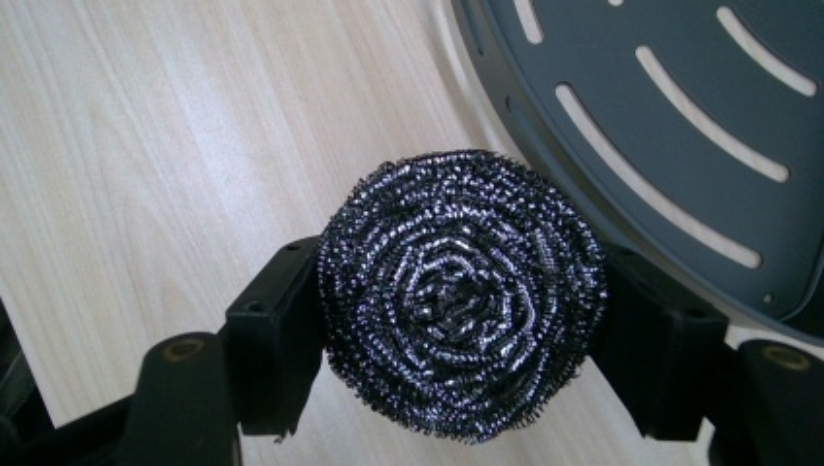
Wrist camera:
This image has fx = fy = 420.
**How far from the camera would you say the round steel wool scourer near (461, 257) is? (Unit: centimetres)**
Approximately 7.8 centimetres

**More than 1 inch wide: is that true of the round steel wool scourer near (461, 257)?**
Yep

